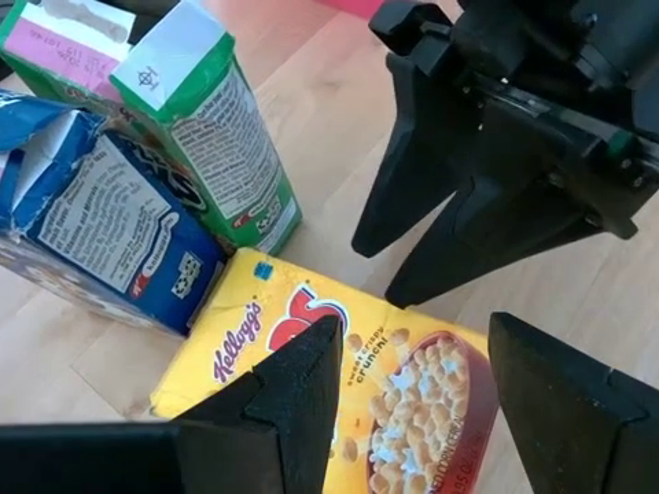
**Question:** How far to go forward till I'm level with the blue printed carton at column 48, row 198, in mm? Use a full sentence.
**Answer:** In the gripper's forward direction, the gap from the tips to the blue printed carton at column 48, row 198 measures 21 millimetres.

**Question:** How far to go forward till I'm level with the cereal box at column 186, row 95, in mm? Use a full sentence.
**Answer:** In the gripper's forward direction, the gap from the tips to the cereal box at column 186, row 95 measures 44 millimetres.

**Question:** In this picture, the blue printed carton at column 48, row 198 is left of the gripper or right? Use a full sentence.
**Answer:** In the photo, the blue printed carton at column 48, row 198 is found to the left of the gripper.

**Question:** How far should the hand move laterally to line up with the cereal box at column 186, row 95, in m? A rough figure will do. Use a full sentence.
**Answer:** The side-to-side move that centers the gripper on the cereal box at column 186, row 95 is 0.07 metres to the left.

